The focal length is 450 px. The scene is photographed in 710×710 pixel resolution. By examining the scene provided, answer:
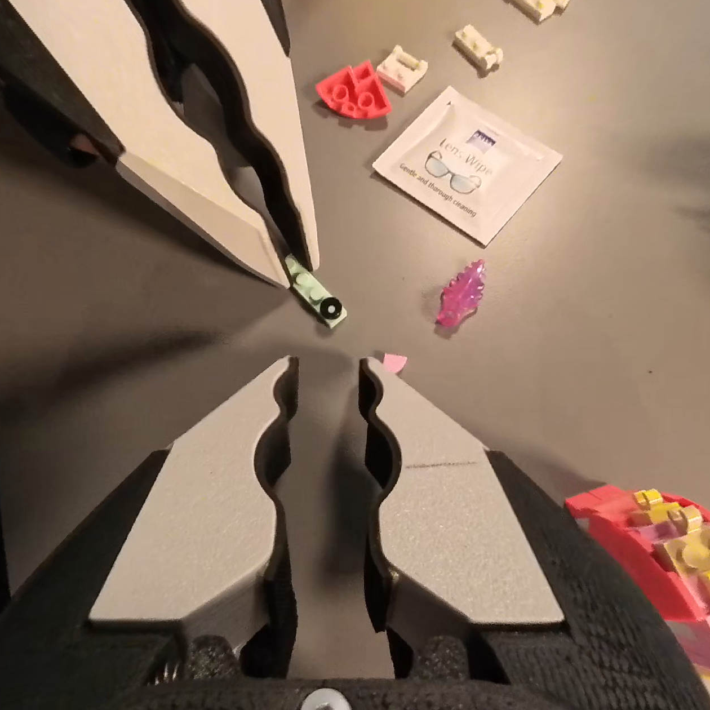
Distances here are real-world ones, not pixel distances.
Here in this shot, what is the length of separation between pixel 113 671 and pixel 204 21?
158 mm

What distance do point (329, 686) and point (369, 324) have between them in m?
0.128

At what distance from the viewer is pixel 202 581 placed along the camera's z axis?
64mm

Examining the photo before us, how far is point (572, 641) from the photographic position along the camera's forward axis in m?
0.059

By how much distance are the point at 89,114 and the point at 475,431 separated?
0.144m

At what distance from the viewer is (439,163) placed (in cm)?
19.0

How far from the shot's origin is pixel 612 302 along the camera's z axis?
16.9 centimetres

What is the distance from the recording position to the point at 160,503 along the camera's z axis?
0.078 meters

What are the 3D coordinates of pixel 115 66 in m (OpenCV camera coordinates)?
(-0.064, -0.074, 0.126)

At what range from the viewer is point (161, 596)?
62 mm

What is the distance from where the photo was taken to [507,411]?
0.508 feet

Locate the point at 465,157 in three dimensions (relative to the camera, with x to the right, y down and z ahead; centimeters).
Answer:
(4.2, -7.5, 19.1)

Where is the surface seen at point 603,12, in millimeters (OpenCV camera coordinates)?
(106, -144, 220)

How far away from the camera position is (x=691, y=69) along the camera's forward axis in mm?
207

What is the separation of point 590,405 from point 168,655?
0.477 feet

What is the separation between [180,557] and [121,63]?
5.03 inches

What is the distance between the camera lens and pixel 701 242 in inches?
7.00

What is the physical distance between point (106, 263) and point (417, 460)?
0.495ft
